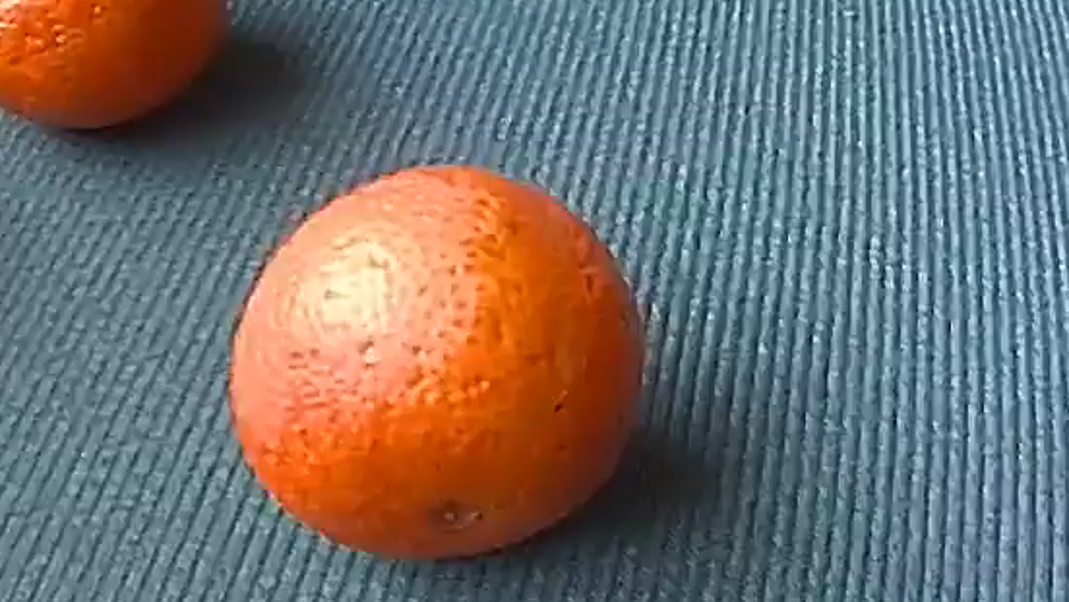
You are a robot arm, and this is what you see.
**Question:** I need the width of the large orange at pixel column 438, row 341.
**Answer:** 37 mm, roughly.

